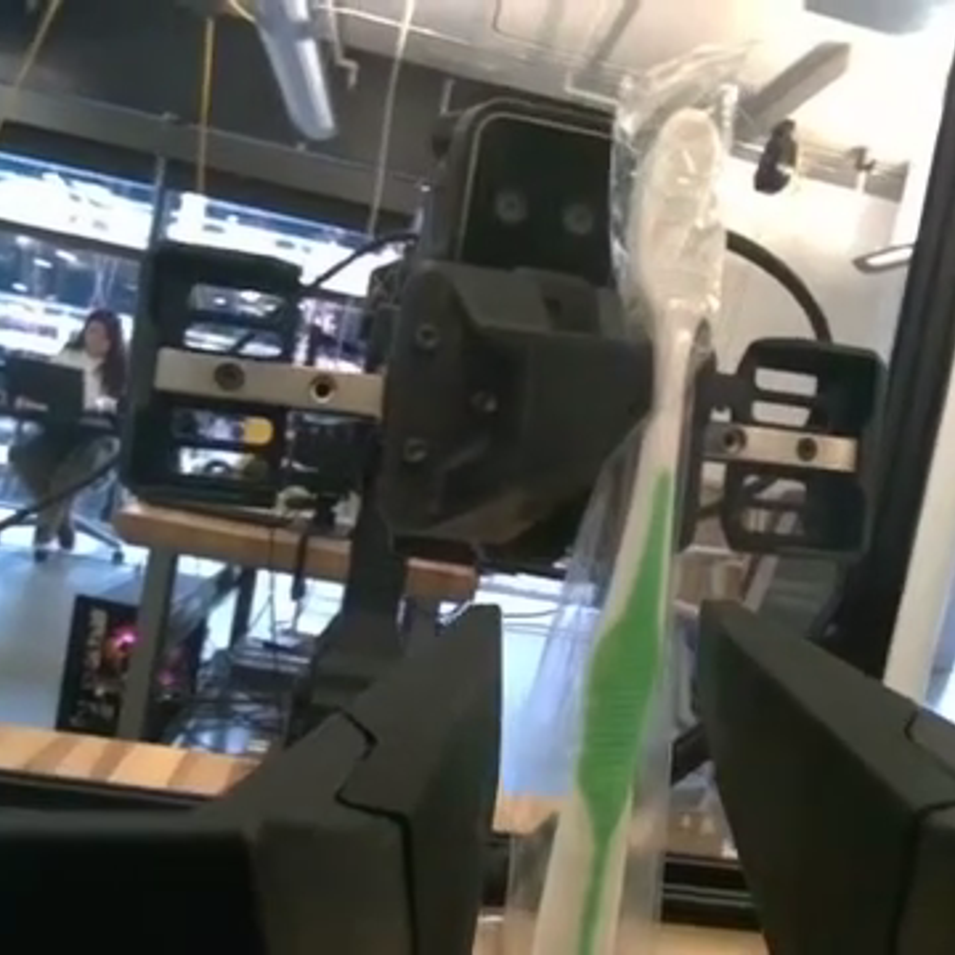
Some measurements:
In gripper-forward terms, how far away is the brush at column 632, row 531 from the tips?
approximately 2.0 centimeters

